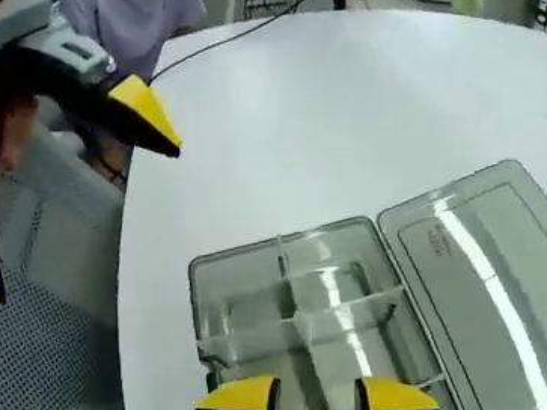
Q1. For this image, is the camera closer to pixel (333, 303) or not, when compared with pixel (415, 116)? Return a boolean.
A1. true

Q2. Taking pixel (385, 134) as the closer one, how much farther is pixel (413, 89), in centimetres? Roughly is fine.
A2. roughly 6 cm

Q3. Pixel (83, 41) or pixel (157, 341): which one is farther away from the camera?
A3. pixel (157, 341)

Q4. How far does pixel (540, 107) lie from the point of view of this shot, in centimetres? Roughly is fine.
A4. roughly 36 cm

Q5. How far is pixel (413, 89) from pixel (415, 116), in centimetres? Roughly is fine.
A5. roughly 7 cm

